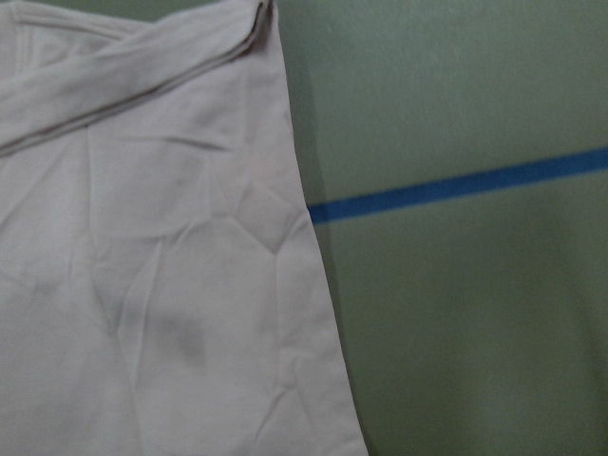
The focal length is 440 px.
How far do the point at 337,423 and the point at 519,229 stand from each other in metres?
0.120

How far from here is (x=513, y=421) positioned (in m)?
0.193

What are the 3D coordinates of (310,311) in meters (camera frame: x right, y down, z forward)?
(0.002, 0.040, 0.206)

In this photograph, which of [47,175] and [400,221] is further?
[47,175]

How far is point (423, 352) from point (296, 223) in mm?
83

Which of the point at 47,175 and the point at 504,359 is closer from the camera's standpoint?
the point at 504,359

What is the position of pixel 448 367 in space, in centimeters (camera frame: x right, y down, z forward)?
(6.5, 6.3, 19.8)

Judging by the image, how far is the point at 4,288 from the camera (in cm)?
23.2

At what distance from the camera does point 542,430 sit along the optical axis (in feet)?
0.626

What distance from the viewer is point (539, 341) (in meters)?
0.193

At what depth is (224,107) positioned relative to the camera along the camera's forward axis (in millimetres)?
212

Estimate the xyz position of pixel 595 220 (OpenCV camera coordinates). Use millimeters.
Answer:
(127, -2, 191)

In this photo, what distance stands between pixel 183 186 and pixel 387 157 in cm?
9.9

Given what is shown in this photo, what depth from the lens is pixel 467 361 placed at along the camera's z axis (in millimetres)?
197

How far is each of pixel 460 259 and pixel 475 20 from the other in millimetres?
111

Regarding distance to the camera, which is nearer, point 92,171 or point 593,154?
point 593,154

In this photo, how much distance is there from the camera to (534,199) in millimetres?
196

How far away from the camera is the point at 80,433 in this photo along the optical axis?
0.222 meters

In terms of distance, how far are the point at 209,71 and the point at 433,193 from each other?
0.399 ft

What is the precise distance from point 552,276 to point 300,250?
0.369ft

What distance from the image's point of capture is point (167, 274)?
8.46 inches
